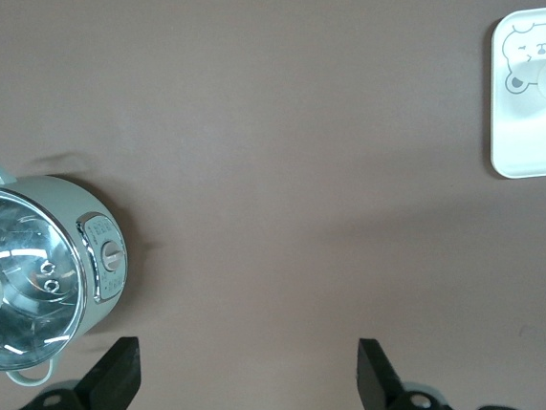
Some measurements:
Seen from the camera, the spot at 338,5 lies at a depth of 51.6 cm.
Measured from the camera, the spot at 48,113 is 55.6 cm away.
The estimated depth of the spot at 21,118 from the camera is 55.9 cm.
